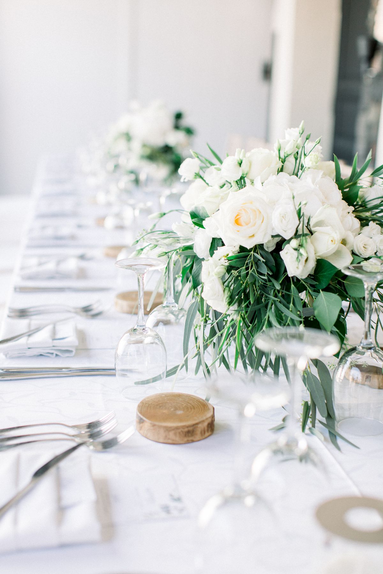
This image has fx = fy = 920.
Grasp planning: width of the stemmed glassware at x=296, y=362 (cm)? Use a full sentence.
The estimated width of the stemmed glassware at x=296, y=362 is 7.2 centimeters.
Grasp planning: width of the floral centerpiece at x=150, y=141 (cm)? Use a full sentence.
The estimated width of the floral centerpiece at x=150, y=141 is 29.0 centimeters.
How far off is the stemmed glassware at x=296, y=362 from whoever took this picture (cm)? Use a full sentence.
The camera is separated from the stemmed glassware at x=296, y=362 by 106.9 centimeters.
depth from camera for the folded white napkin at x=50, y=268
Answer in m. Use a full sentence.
Relative to the camera, the folded white napkin at x=50, y=268 sits at a depth of 1.884 meters.
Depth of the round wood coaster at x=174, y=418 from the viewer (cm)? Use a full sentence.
From the lens, the round wood coaster at x=174, y=418 is about 124.0 centimeters away.
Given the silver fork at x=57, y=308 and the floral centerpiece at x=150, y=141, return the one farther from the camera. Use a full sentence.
Between the silver fork at x=57, y=308 and the floral centerpiece at x=150, y=141, the one lying at greater depth is the floral centerpiece.
